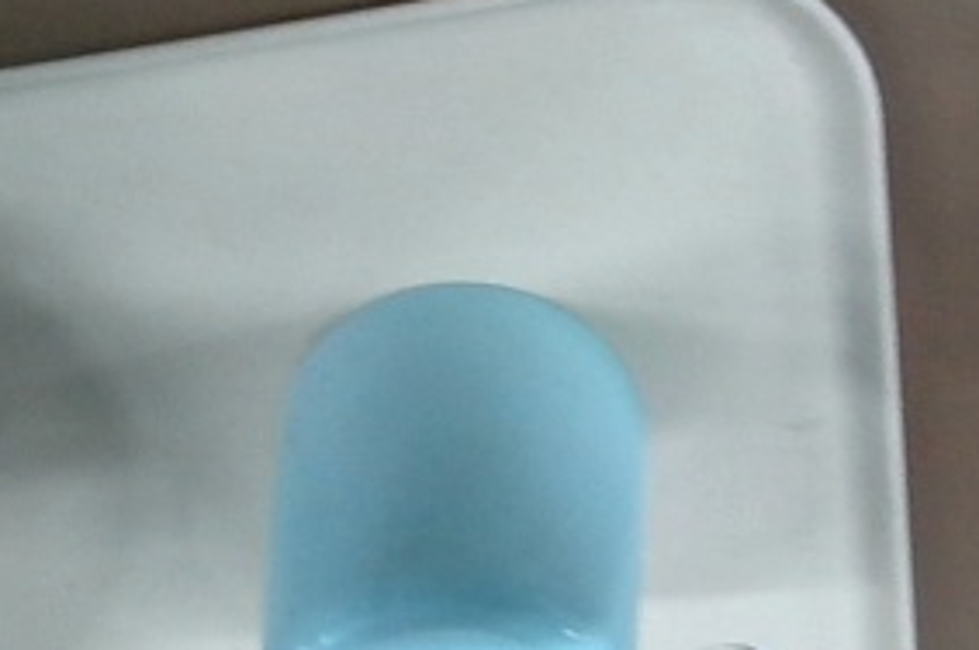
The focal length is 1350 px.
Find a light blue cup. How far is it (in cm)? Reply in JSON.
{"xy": [454, 561], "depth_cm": 19.4}
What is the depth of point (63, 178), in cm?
25.1
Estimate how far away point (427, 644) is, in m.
0.187
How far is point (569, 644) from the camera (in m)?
0.189
